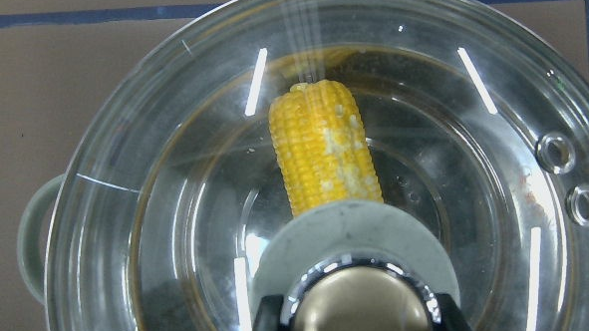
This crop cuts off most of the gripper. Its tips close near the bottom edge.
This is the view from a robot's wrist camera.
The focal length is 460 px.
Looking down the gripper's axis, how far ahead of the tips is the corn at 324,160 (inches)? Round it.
Approx. 3 in.
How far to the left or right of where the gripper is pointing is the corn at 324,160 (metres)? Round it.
0.01 m to the left.
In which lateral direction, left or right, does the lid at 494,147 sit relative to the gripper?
Right.
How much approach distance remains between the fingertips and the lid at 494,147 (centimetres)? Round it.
Approx. 9 cm.
